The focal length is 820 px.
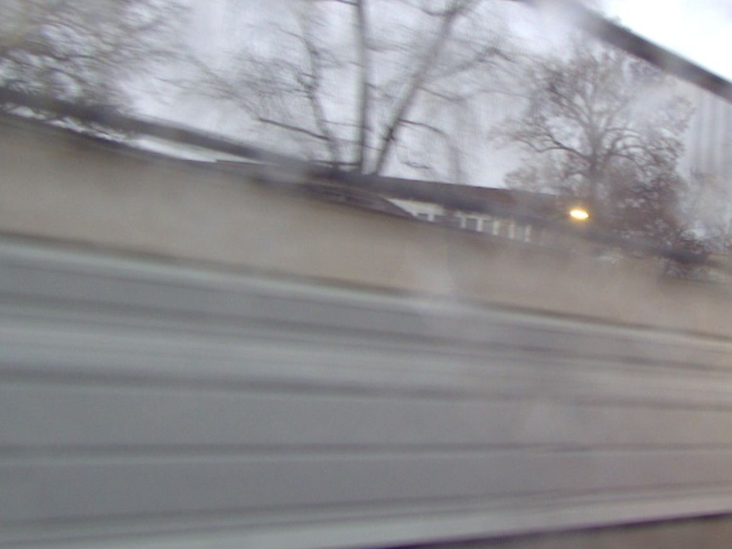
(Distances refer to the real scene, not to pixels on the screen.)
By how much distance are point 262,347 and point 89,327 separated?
18.2 inches

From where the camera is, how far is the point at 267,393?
7.75ft

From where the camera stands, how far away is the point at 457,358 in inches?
108

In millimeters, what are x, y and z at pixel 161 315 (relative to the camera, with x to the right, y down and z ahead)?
(-519, 107, 2204)

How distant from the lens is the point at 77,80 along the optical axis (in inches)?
86.1

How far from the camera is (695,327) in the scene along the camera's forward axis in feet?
68.0

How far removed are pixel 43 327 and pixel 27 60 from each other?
661 millimetres

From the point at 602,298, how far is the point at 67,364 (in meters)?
8.45

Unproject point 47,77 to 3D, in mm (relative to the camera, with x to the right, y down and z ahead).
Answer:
(-774, -460, 2199)

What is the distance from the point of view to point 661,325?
17.4 m

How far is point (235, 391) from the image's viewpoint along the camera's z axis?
229cm

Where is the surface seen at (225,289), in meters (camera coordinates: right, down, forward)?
(-0.38, 0.04, 2.34)

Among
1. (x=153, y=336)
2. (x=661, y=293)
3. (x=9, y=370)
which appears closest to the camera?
(x=9, y=370)

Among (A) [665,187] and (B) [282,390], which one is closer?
(B) [282,390]

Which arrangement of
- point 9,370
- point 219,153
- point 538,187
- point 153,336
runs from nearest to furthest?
point 9,370
point 153,336
point 219,153
point 538,187

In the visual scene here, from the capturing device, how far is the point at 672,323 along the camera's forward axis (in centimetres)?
1922

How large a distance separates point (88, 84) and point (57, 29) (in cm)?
14

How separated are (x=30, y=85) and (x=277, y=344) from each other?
875 mm

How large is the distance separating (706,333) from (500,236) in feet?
31.4

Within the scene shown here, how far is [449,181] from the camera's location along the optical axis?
29.2 metres

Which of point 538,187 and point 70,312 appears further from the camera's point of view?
point 538,187

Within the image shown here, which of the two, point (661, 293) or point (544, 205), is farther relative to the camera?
point (544, 205)

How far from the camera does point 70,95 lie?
2.18 m
